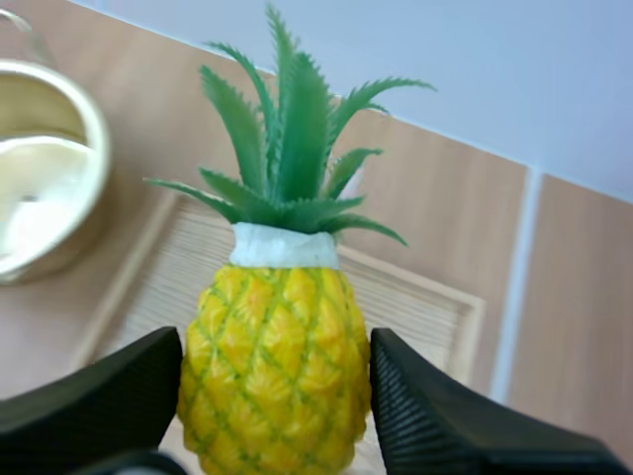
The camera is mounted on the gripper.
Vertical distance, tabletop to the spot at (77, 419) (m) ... 0.21
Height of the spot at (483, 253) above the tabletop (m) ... 0.00
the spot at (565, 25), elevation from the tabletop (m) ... 0.13
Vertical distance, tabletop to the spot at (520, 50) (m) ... 0.10
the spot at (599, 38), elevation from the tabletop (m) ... 0.13
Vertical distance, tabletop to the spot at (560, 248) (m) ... 0.00
